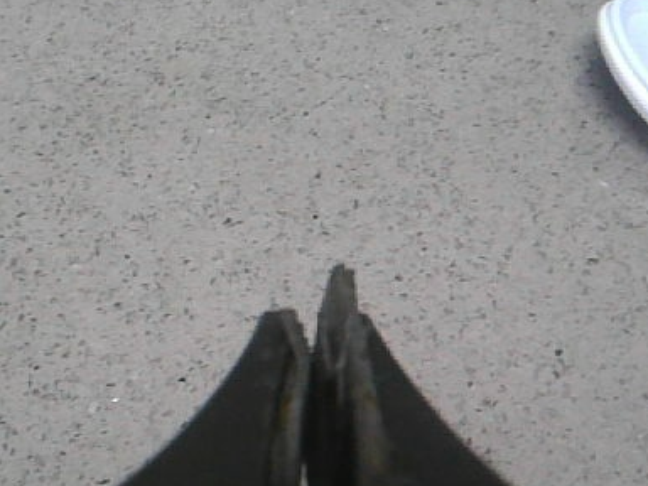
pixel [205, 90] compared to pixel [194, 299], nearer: pixel [194, 299]
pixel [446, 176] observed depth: 13 inches
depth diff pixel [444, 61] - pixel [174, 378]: 3 inches
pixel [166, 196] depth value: 13 inches
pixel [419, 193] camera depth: 13 inches
